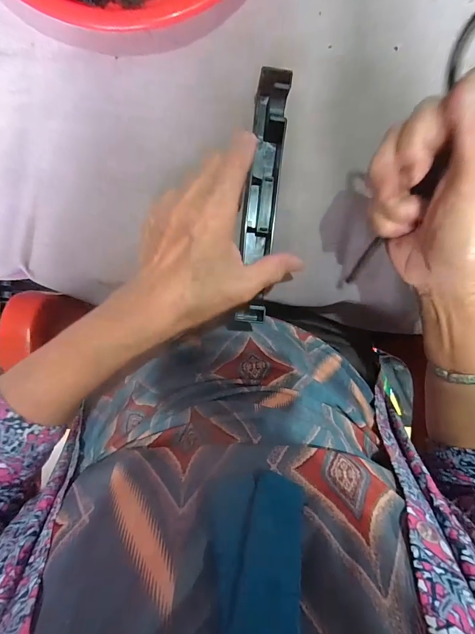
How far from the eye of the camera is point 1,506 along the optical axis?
0.792ft

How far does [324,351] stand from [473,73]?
0.772 ft

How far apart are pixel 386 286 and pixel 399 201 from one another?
0.098 meters

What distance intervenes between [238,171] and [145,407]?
0.661 ft

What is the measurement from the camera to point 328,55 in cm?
29.1

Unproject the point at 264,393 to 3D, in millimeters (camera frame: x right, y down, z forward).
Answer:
(21, 61, 271)

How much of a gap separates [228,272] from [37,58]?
24.7 cm

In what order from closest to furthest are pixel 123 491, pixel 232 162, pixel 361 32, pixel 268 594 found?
1. pixel 268 594
2. pixel 123 491
3. pixel 232 162
4. pixel 361 32

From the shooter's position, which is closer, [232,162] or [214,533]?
[214,533]

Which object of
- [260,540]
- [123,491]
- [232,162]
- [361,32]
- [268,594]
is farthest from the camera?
[361,32]

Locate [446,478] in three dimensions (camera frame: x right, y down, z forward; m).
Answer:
(0.182, 0.141, 0.295)

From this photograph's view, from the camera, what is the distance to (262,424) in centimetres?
24.5

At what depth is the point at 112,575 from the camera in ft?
0.500

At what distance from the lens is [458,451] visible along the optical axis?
0.280 meters

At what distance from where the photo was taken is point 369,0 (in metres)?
0.286

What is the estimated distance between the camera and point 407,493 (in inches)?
8.28

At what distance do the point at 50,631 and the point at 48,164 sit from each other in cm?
30.3

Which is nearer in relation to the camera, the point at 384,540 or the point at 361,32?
the point at 384,540

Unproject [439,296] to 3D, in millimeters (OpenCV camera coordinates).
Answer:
(133, -13, 224)

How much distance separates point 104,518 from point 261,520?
3.27 inches

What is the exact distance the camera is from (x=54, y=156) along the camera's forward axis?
0.281m

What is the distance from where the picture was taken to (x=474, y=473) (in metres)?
0.276

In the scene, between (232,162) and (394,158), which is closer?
(394,158)
